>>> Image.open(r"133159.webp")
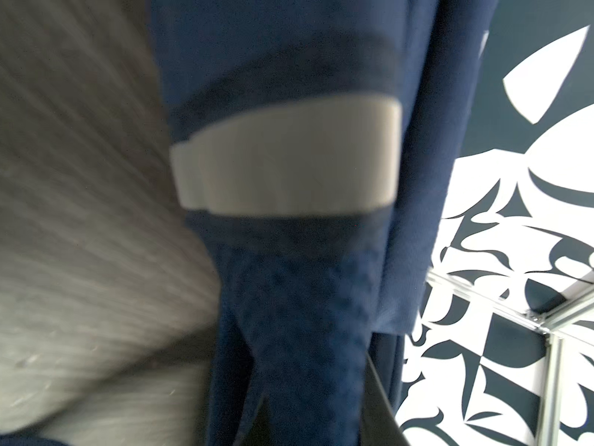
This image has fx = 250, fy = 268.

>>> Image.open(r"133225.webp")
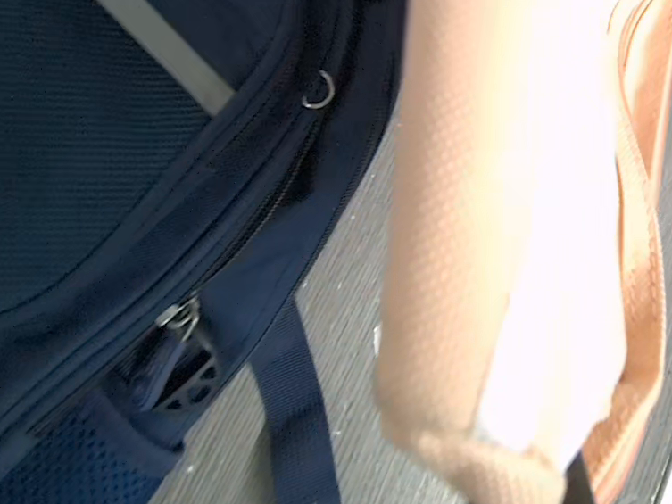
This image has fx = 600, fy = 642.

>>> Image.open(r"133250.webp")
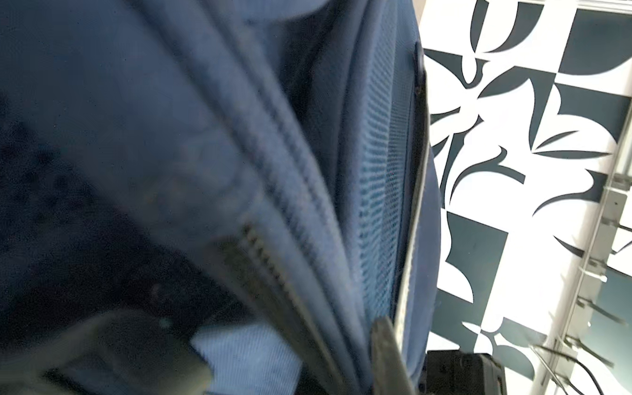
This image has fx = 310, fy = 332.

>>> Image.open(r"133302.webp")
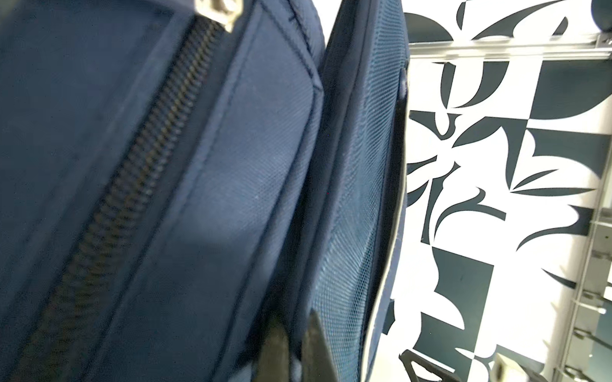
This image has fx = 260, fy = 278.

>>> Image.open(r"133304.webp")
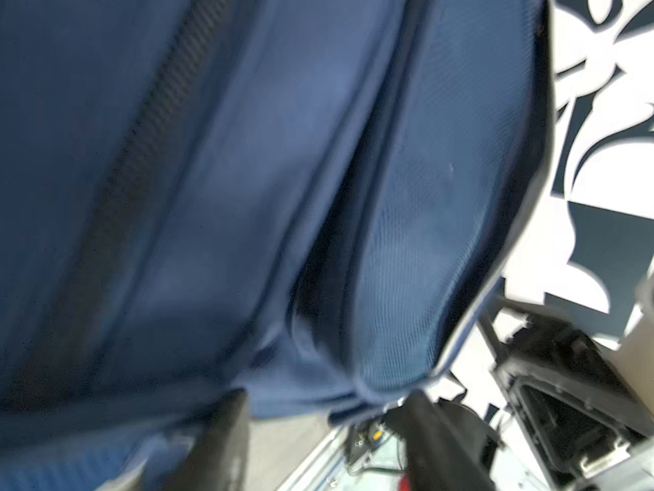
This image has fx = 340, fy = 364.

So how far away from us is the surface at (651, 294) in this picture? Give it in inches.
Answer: 8.4 inches
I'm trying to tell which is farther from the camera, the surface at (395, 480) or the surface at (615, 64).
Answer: The surface at (395, 480)
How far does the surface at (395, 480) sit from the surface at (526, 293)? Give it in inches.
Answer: 18.6 inches
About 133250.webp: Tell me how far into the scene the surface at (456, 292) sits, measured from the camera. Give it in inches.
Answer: 27.9 inches
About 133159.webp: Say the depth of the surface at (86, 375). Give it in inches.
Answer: 4.2 inches
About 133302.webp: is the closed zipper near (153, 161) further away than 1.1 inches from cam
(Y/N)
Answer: Y
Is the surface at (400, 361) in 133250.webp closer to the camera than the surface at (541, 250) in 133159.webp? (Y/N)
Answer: Y
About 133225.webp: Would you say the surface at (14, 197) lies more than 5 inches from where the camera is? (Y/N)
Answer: Y
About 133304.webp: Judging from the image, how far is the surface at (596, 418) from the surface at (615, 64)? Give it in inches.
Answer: 23.3 inches
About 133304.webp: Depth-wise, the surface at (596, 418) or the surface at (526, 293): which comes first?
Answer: The surface at (596, 418)
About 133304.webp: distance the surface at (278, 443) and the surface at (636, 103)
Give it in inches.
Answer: 27.3 inches
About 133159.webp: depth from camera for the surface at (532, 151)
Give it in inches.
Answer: 14.9 inches
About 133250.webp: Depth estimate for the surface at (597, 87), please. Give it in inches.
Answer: 21.9 inches
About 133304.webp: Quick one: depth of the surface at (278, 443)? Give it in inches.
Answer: 12.3 inches
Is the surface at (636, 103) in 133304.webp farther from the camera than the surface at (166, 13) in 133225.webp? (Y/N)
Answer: Y
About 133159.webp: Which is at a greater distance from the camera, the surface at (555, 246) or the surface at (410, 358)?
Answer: The surface at (410, 358)
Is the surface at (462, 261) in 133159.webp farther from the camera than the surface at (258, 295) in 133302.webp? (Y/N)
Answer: Y
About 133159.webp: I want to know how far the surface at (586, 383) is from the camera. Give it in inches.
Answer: 22.4 inches
